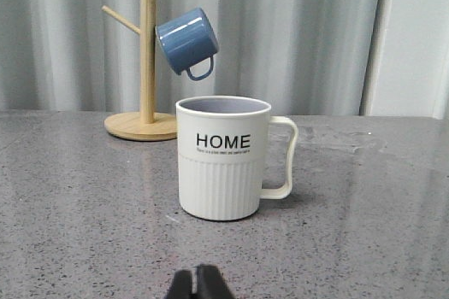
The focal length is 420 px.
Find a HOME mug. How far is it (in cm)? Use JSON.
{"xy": [222, 157], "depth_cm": 33.3}
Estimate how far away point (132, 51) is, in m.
0.73
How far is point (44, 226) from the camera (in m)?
0.35
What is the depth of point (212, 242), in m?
0.33
